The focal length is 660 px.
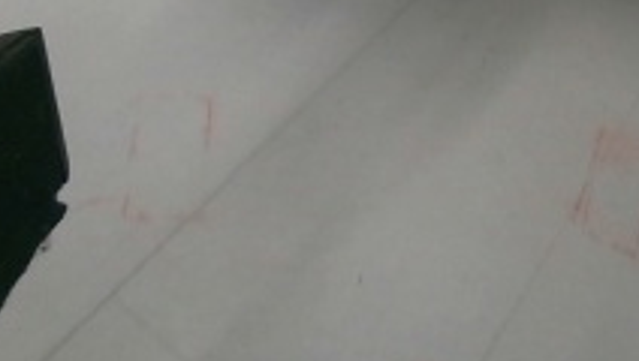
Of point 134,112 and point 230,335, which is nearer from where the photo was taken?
point 230,335

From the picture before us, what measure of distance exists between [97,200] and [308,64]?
0.083m

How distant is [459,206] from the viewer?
0.694 ft

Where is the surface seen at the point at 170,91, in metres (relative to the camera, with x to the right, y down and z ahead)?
(-0.048, -0.029, 0.214)

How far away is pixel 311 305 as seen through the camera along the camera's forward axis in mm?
191

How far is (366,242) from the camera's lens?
202 millimetres

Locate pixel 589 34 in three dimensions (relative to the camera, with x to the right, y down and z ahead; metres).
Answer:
(0.108, -0.059, 0.253)

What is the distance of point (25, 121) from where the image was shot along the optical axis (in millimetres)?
79

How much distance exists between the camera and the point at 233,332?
0.607ft

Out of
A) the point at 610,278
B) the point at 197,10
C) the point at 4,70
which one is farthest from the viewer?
the point at 197,10

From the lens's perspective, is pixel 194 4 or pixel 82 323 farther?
pixel 194 4

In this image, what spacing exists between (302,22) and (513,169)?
91mm

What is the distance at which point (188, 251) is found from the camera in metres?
0.193

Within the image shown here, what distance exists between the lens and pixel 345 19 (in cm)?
23.8

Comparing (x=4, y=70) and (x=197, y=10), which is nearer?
(x=4, y=70)

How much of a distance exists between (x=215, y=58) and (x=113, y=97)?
0.036m

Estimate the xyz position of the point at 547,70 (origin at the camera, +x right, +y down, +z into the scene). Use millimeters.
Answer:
(86, -42, 242)

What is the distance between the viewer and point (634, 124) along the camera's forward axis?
237mm

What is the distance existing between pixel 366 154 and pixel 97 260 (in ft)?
0.285

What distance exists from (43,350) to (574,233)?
16.1 cm

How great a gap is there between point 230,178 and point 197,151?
14 millimetres

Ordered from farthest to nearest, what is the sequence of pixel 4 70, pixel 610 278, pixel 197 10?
1. pixel 197 10
2. pixel 610 278
3. pixel 4 70

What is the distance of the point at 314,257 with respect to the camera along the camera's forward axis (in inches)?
7.76
